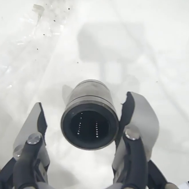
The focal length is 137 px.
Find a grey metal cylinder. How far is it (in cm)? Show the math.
Pixel: (89, 121)
Opposite edges: (60, 124), (114, 108)
Size in the image = √((114 - 60)² + (124 - 108)²) = 56 px
True size ≈ 4.7 cm
Distance from the camera = focal length × true size / size in the image = 137 × 4.7 / 56 = 11.5 cm
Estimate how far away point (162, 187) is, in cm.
7.0
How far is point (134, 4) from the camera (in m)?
0.135
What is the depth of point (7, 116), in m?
0.209
